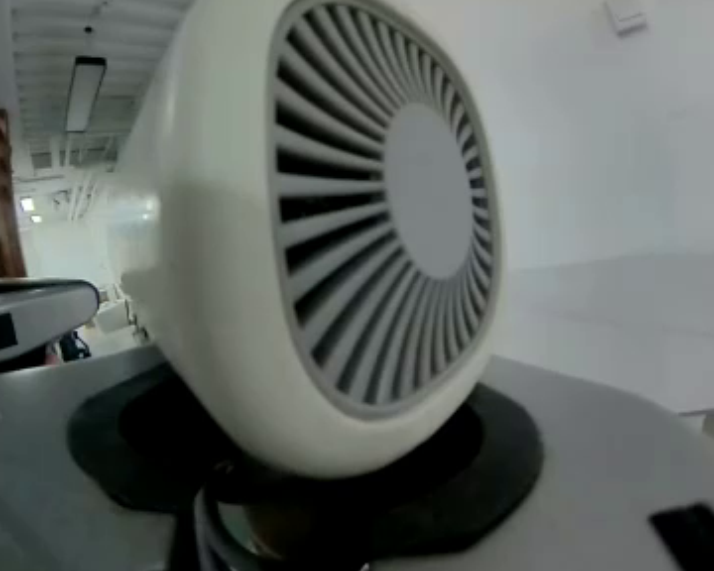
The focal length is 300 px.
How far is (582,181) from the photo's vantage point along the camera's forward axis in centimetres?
58.5

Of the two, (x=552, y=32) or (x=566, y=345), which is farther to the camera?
(x=566, y=345)

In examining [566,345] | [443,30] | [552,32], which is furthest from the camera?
[566,345]

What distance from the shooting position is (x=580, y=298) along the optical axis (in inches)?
25.83

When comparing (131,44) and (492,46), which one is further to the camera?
(131,44)

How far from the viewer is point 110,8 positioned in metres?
0.855

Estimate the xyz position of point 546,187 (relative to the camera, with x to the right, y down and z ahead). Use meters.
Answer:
(0.452, -0.201, 0.637)

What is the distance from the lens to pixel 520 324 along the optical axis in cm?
76.4

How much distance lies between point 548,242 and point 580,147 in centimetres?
23.5

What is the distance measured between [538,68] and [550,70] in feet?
0.089

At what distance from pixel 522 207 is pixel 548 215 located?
64mm

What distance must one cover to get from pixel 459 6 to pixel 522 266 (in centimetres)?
66.8

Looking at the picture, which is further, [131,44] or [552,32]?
[131,44]

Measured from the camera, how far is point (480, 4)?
1.590 feet

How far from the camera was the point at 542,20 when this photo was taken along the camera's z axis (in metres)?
0.445

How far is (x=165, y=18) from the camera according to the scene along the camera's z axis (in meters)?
1.162

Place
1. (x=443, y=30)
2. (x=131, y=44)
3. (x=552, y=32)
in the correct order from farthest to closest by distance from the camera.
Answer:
(x=131, y=44)
(x=443, y=30)
(x=552, y=32)

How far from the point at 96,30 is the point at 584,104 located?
2440 millimetres

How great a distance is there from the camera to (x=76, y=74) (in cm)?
106.1

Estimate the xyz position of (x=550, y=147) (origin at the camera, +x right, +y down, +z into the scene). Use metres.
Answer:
(0.453, -0.280, 0.588)

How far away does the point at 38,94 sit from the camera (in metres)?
1.224

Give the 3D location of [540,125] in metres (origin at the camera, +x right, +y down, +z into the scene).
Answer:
(0.432, -0.329, 0.575)

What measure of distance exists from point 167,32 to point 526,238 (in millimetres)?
2421
